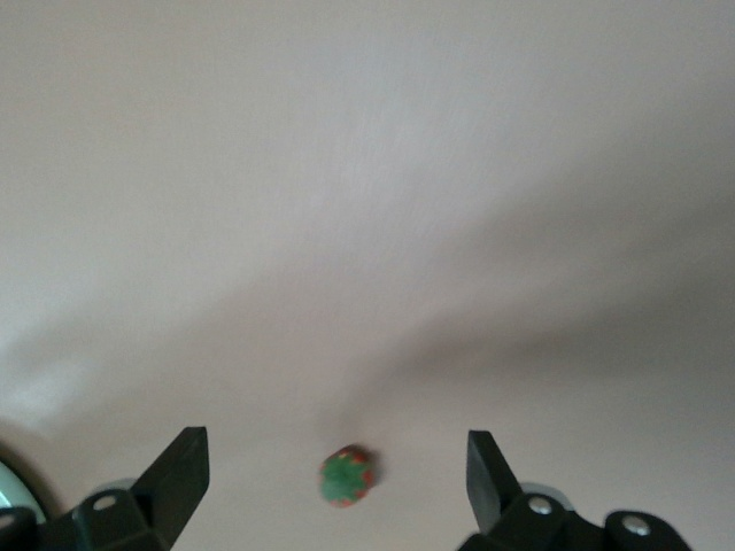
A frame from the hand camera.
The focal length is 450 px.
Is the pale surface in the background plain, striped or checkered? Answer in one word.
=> Plain
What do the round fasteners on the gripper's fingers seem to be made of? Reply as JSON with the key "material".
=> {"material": "metal"}
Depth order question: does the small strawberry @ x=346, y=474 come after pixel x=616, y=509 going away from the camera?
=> yes
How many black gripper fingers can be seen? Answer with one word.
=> Two
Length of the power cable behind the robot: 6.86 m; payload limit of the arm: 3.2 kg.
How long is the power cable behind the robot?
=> 6.86 m long
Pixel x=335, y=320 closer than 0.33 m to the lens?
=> yes
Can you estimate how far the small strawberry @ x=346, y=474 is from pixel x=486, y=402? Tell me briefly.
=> 0.097 m or so.
